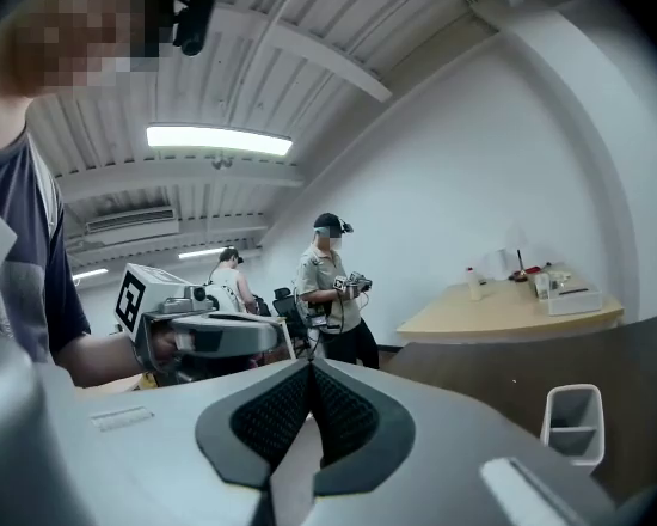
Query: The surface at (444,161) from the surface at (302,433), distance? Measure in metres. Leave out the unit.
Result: 2.023
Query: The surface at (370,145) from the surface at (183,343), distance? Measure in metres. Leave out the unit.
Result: 2.359
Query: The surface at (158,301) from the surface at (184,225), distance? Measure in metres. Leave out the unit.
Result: 3.940
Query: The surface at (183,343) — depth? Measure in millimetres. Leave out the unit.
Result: 135
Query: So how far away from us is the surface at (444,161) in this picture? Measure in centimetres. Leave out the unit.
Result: 137.8
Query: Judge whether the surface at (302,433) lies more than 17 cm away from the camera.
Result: Yes
